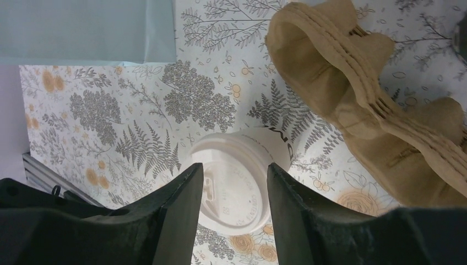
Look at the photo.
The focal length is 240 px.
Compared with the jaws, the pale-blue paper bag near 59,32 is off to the left.
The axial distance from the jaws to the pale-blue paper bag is 12.5 centimetres.
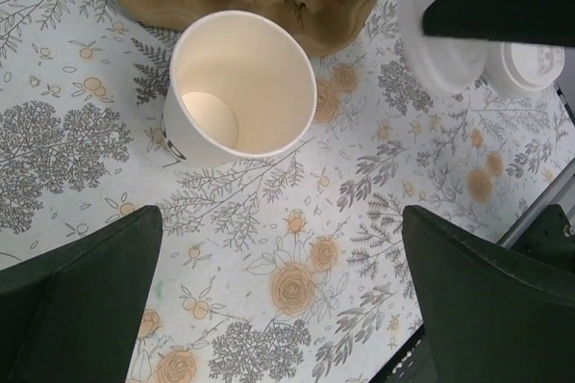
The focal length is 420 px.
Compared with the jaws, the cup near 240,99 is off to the left.
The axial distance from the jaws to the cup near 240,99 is 16.1 centimetres.
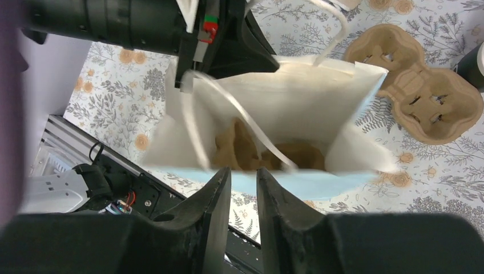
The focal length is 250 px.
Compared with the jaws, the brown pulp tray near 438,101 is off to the right.
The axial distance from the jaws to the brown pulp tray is 23.9 centimetres.
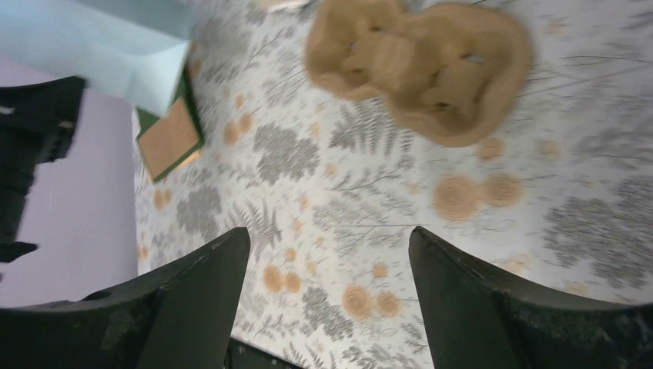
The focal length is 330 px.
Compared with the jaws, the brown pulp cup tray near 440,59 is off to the right.
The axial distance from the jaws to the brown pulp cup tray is 20.6 centimetres.
